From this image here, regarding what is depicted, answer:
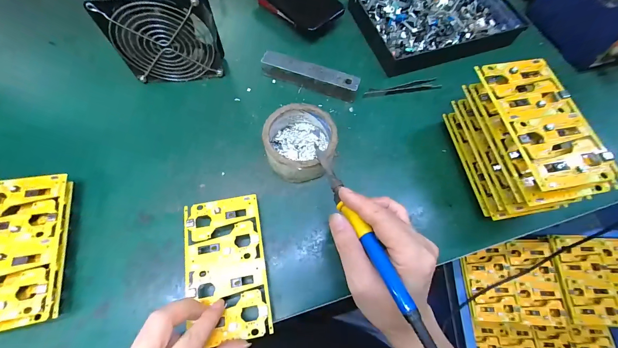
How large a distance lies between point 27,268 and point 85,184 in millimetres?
101

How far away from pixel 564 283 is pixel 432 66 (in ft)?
1.493

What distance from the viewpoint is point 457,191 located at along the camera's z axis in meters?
0.337

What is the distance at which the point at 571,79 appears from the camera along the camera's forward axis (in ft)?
1.432

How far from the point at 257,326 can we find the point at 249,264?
0.057 metres

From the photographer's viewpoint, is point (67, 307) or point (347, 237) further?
point (67, 307)

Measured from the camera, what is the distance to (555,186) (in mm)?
236

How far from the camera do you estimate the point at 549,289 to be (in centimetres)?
49.6

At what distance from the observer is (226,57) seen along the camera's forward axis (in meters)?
0.409

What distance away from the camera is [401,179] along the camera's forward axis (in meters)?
0.341

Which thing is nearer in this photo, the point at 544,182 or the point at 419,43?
the point at 544,182

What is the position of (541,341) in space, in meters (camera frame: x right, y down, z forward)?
(0.469, 0.337, 0.553)

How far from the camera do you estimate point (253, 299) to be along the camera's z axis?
26.9 centimetres

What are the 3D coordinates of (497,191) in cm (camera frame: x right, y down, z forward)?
(19.7, 1.8, 28.7)

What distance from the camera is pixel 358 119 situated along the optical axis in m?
0.379

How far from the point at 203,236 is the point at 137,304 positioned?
92 millimetres

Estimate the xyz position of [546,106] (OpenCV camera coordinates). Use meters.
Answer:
(0.234, -0.066, 0.270)

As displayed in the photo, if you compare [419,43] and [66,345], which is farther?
[419,43]

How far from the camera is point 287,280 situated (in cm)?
29.5

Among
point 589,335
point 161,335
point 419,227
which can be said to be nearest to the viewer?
point 161,335

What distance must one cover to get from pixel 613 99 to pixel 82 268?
738mm

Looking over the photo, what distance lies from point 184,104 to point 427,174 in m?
0.337

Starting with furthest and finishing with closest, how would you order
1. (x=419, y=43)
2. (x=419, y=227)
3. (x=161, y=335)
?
(x=419, y=43) > (x=419, y=227) > (x=161, y=335)
